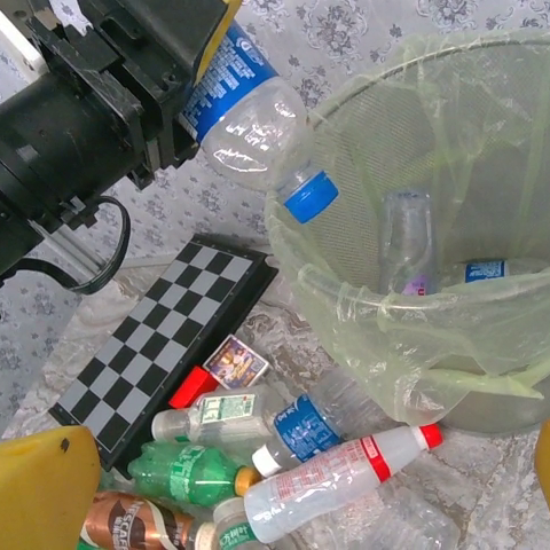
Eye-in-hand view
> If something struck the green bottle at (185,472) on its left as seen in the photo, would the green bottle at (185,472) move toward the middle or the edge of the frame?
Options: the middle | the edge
the middle
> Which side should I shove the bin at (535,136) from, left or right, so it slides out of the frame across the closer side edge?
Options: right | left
left
